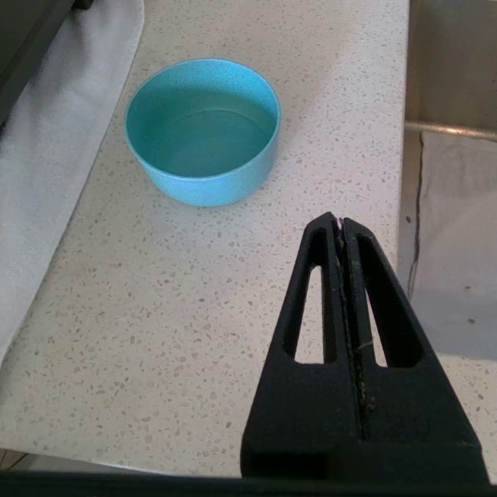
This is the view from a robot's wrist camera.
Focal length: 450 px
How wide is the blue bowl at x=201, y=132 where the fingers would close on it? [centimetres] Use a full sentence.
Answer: The blue bowl at x=201, y=132 is approximately 11.0 cm in width.
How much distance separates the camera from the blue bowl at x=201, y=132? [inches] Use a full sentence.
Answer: From the viewpoint of this photo, the blue bowl at x=201, y=132 is 14.0 in away.
